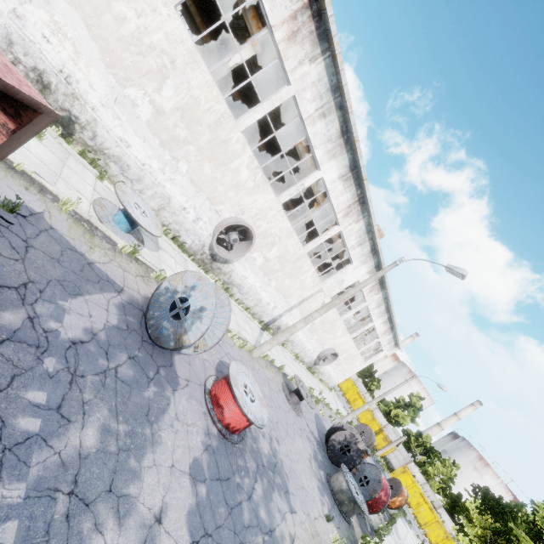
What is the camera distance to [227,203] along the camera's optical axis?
13.0 m

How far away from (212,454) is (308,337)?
17.9 meters

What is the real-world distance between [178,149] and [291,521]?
1310 cm

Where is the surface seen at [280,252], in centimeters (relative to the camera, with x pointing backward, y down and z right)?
(-1623, -114, 53)

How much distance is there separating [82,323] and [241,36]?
72.3ft

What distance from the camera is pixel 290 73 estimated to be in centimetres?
1051

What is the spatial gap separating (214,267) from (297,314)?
8604 mm

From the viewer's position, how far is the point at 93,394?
4.61 meters

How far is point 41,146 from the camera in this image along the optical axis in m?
7.68

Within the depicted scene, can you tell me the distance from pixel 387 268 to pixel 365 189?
4655 millimetres

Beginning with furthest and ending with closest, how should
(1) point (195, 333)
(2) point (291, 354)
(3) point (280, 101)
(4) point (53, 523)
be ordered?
(2) point (291, 354) → (3) point (280, 101) → (1) point (195, 333) → (4) point (53, 523)

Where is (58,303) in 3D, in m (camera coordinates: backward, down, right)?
(-5.07, 0.58, -3.98)

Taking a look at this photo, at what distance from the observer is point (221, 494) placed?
5953 mm

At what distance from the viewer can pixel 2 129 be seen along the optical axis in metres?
1.88

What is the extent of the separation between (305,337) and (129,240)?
1766cm

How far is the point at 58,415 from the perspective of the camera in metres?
3.92

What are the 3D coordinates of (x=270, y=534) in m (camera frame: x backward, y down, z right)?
(-6.67, 6.43, -0.03)

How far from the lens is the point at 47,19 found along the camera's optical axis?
7.53 m

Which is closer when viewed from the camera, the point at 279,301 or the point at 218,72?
the point at 218,72

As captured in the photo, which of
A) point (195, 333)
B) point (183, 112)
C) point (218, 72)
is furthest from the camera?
point (218, 72)

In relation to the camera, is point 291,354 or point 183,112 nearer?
point 183,112

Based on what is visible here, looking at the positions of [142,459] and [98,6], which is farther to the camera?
[98,6]

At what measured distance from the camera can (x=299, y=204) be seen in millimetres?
36312
